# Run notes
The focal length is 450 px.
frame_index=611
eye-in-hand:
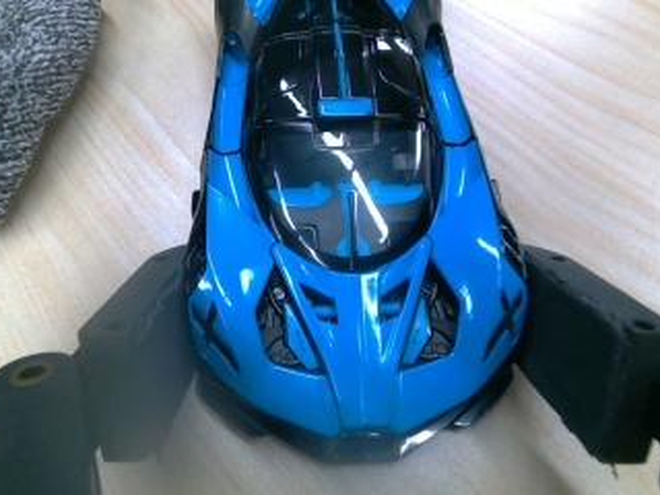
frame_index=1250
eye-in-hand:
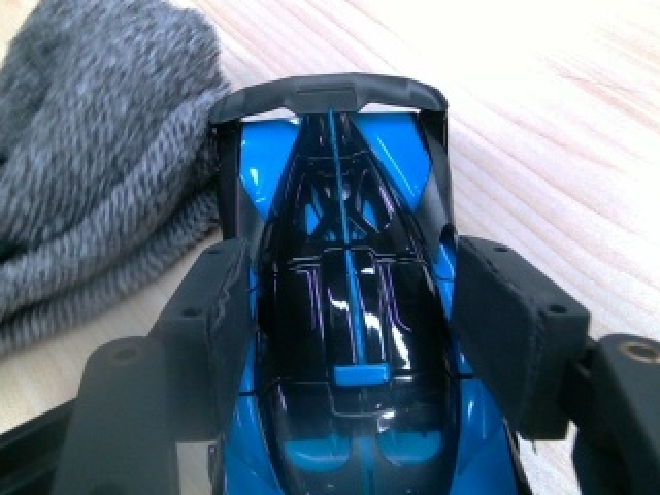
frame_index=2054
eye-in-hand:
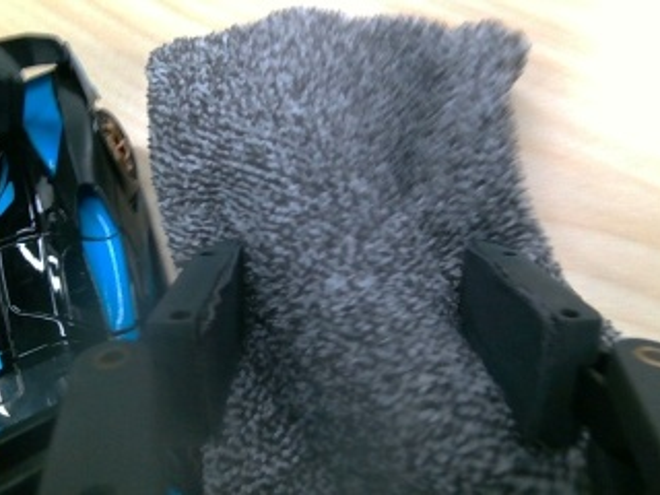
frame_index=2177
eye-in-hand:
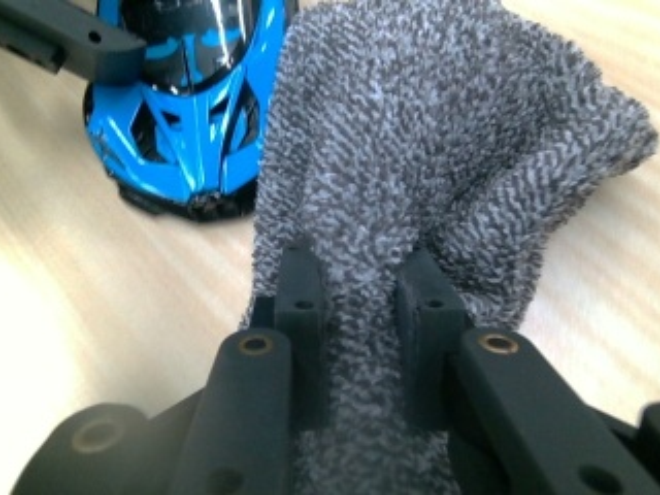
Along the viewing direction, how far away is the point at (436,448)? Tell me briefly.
The point at (436,448) is at a depth of 74 millimetres.
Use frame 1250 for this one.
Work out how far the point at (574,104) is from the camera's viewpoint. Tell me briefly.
The scene depth at the point at (574,104) is 175 millimetres.
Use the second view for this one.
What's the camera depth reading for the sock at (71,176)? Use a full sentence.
The sock at (71,176) appears at a camera distance of 117 millimetres.
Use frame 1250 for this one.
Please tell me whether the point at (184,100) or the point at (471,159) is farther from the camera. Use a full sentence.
In terms of distance to the camera, between the point at (184,100) and the point at (471,159) the larger belongs to the point at (471,159).
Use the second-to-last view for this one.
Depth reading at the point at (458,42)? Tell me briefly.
The point at (458,42) sits 113 millimetres from the camera.
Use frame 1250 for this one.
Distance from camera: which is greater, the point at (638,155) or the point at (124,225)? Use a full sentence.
Between the point at (638,155) and the point at (124,225), the object deeper in the scene is the point at (638,155).
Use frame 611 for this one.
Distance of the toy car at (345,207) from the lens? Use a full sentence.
The z-distance from the camera to the toy car at (345,207) is 82 millimetres.
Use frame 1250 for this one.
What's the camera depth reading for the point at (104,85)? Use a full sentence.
The distance from the camera to the point at (104,85) is 120 millimetres.
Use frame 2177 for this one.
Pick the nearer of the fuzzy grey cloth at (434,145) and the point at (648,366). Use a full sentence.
Depth-wise, of the fuzzy grey cloth at (434,145) and the point at (648,366), the nearer is the fuzzy grey cloth at (434,145).
